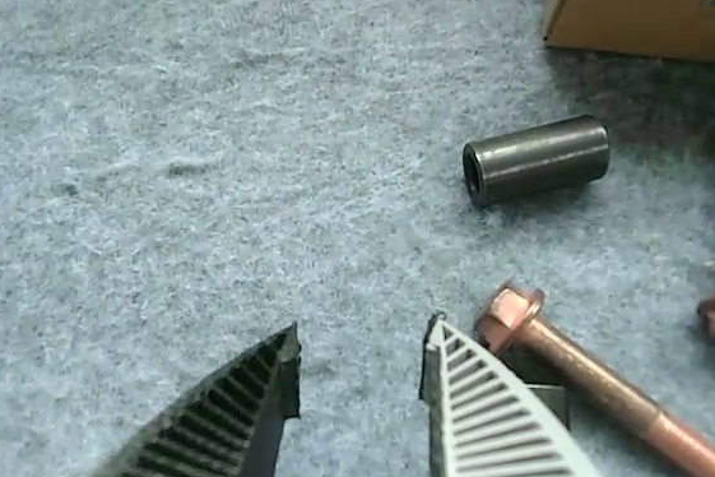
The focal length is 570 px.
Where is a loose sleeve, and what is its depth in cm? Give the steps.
Location: (537, 158)
Endpoints: (529, 127), (544, 191)
Apparent size = √((544 − 529)² + (191 − 127)²) = 66 px
Actual size ≈ 1.7 cm
Depth = focal length × actual size / apparent size = 570 × 1.7 / 66 = 14.7 cm
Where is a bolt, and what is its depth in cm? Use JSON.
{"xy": [613, 397], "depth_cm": 13.6}
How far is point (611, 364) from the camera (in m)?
0.147
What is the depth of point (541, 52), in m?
0.174
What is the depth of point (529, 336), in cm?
13.9
